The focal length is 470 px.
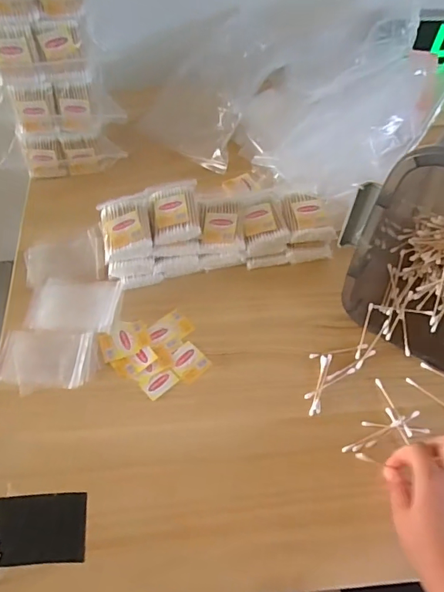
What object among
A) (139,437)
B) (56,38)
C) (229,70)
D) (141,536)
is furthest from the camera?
(229,70)

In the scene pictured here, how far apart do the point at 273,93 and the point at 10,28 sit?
0.364m

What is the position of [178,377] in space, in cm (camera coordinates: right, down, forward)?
(-5.0, 9.5, 54.1)

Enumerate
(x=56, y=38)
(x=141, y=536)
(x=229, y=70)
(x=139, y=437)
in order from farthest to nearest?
(x=229, y=70) → (x=56, y=38) → (x=139, y=437) → (x=141, y=536)

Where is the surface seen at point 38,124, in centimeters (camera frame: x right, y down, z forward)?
(-24.9, -23.3, 63.4)

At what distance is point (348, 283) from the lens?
1.756 feet

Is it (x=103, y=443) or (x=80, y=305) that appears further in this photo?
(x=80, y=305)

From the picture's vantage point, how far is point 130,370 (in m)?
0.545

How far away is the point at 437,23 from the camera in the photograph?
78.6cm

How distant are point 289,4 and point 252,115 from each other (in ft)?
0.668

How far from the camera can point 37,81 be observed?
596 millimetres

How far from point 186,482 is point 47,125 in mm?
495

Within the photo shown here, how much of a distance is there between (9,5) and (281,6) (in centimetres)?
41.7

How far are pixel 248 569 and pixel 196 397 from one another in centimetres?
17.6

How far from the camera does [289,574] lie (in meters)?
0.458

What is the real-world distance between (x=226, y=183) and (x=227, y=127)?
85 mm

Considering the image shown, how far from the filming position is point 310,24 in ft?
2.376

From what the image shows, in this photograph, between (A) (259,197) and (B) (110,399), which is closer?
(B) (110,399)

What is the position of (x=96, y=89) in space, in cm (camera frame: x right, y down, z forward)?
(-16.7, -27.4, 62.2)

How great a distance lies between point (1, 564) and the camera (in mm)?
445

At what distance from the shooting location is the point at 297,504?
48.4 centimetres

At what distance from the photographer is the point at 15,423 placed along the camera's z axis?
51.0 centimetres

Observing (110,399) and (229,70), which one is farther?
(229,70)
